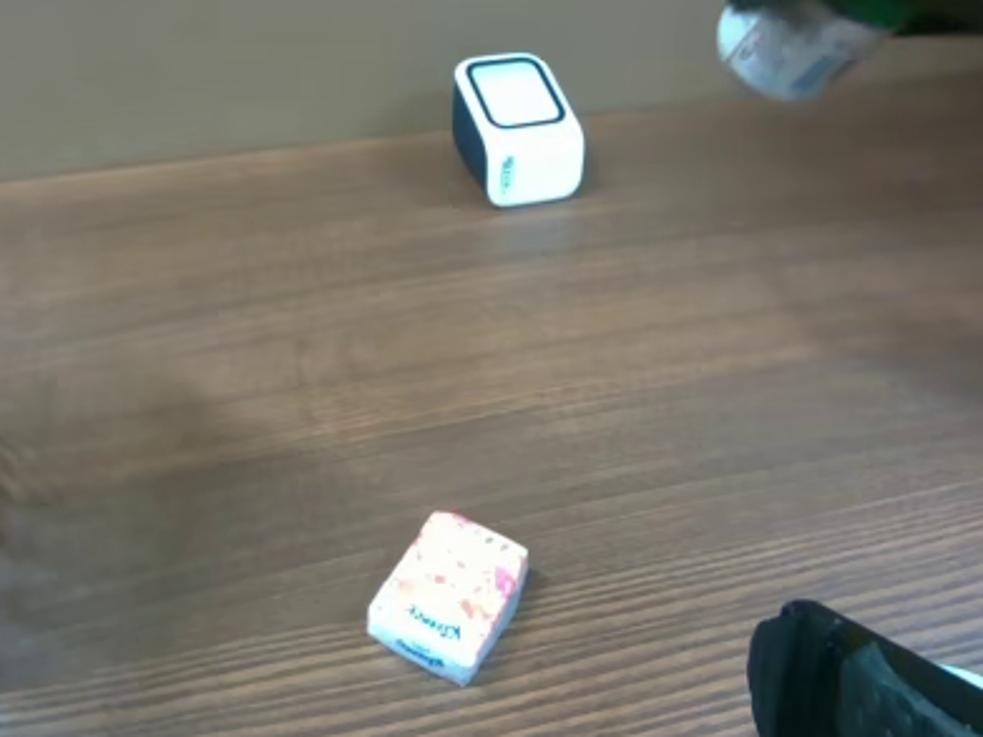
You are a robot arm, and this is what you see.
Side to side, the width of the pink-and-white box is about 6 centimetres.
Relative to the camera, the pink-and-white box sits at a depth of 40 centimetres.
